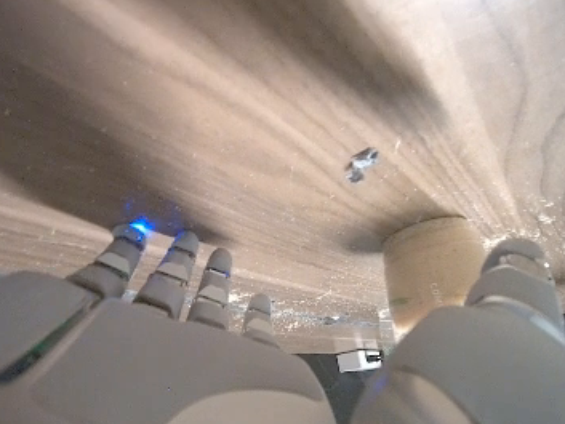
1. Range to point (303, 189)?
About 14.3 cm
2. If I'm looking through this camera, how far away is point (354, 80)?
About 10.2 cm
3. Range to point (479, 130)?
About 13.6 cm
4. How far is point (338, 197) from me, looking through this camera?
About 15.4 cm
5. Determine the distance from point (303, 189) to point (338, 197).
About 1.9 cm
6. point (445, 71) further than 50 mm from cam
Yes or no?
Yes
